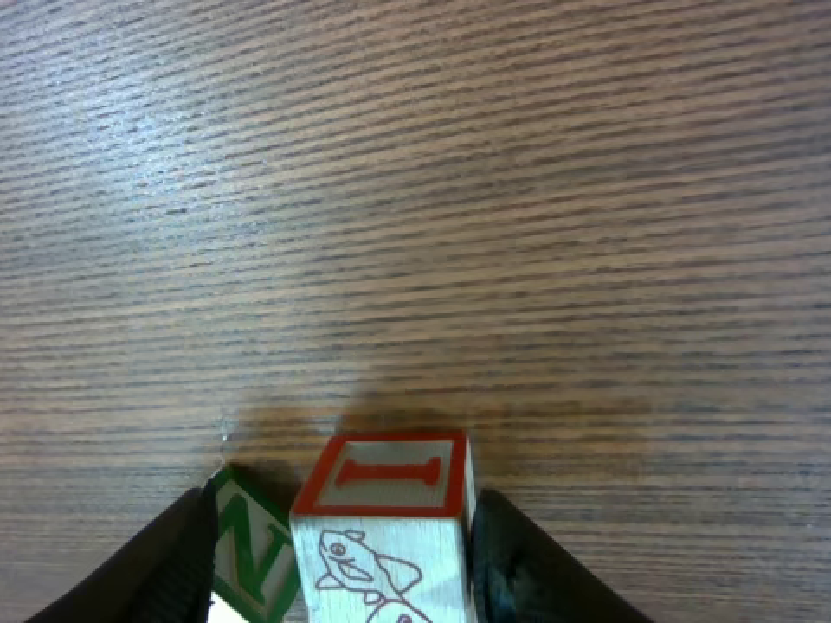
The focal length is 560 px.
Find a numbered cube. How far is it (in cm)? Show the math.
Location: (381, 509)
Edge pixels: (293, 529), (466, 527)
Size in the image = √((466 - 293)² + (529 - 527)²) = 173 px
Real size ≈ 2.9 cm
Distance = focal length × real size / size in the image = 560 × 2.9 / 173 = 9.4 cm
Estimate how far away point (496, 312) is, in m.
0.109
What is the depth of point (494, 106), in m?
0.099
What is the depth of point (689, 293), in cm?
9.9
